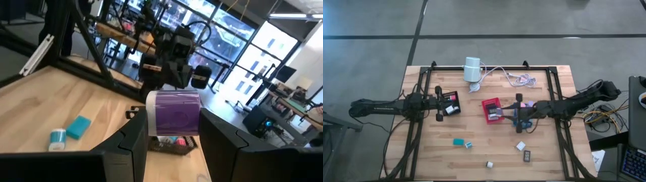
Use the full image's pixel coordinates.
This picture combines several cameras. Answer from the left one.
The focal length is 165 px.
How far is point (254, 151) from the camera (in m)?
0.053
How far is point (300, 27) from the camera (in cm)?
410.4
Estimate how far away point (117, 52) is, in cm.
282.2
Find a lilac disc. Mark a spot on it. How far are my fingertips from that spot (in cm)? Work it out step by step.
Where the fingertips would meet: at (176, 117), depth: about 10.9 cm
Lilac disc: at (173, 112), depth: about 10.6 cm
Ahead = object depth - fingertip depth = 10.6 - 10.9 = -0.3 cm
Right of the fingertips: about -0.2 cm
Down from the fingertips: about -0.4 cm
Distance = sqrt(ahead^2 + right^2 + down^2) = sqrt((-0.3)^2 + (-0.2)^2 + (-0.4)^2) = 0.5 cm
